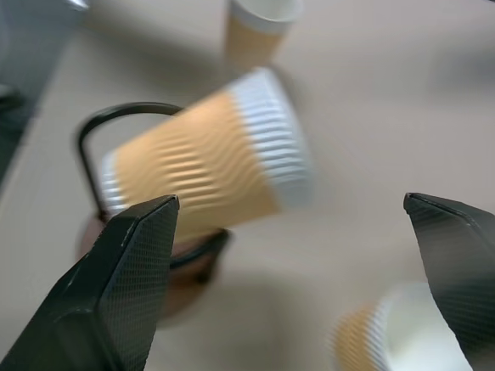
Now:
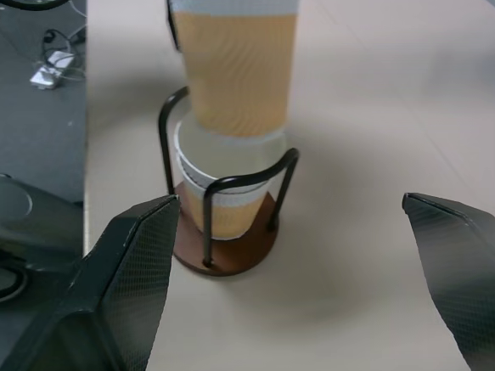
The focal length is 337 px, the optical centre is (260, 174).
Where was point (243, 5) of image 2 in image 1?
moved
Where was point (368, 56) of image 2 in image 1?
[390, 100]
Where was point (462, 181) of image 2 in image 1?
hidden
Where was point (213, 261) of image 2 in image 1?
hidden
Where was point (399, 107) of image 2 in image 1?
[401, 169]
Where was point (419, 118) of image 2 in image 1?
[418, 188]
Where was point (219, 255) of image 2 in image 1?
hidden
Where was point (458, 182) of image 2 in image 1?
hidden
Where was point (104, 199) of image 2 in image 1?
[29, 175]
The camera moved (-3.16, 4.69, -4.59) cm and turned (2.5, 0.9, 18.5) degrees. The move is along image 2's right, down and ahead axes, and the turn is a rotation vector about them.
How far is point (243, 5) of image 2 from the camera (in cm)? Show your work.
In image 1: it moved, so can't triangulate
Depth ≈ 13.3 cm
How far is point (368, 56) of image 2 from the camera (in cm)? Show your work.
In image 1: (390, 100)
Lens distortion: small
Corrected for the turn = (390, 100) rotated by (-2.5, -0.9, -18.5) degrees = (355, 80)
Disparity in y = 80 - 56 = 24 px
Pixels from centre = 80 - 174 = -94 px
Depth = (focal length * move down - pixels from centre * move ahead) / disparity = (337 * 4.69 - (-94) * (-4.59)) / 24 = (1580.53 - 431.46) / 24 = 1149.07 / 24 = 47.9 cm
